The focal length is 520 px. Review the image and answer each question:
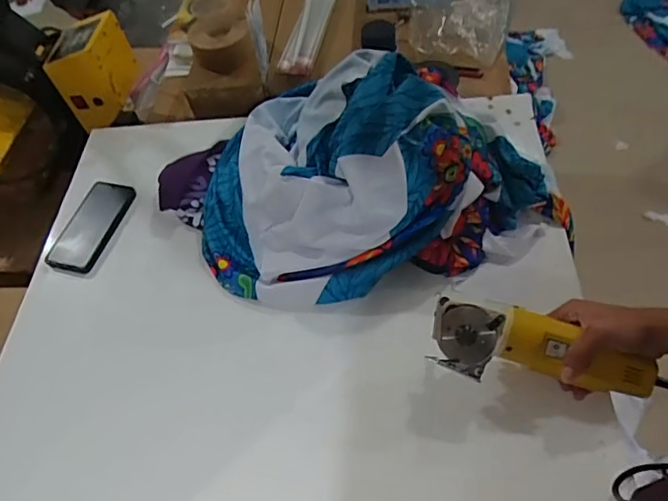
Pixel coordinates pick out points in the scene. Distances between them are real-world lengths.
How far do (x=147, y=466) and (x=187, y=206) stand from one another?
14.97 inches

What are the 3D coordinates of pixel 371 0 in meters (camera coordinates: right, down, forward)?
(0.098, -0.649, 1.360)

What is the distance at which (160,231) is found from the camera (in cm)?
82.6

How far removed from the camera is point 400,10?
1.201 meters

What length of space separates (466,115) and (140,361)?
0.543 meters

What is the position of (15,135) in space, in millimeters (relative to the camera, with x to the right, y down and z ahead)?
(-631, -228, 1033)

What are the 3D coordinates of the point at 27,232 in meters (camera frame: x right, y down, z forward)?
(-0.709, -0.042, 1.207)

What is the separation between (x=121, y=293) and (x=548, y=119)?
5.013 ft

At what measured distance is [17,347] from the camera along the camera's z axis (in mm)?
721

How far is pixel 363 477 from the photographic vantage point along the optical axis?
0.607 metres

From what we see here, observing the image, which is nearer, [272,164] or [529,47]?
[272,164]

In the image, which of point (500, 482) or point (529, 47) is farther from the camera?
point (529, 47)

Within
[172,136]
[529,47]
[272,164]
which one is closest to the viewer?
[272,164]

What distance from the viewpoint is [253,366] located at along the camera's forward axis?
66.6 centimetres

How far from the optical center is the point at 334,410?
63.8cm

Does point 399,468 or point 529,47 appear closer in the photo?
point 399,468

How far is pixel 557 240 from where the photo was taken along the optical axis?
2.355 feet

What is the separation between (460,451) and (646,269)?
5.041 ft

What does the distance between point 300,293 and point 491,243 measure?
0.268 meters

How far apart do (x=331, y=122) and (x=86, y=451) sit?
1.689 ft

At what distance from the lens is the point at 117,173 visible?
2.957 ft

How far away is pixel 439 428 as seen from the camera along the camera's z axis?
610 millimetres

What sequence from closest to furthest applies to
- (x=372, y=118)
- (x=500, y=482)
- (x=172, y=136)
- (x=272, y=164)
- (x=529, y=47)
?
(x=500, y=482), (x=372, y=118), (x=272, y=164), (x=172, y=136), (x=529, y=47)
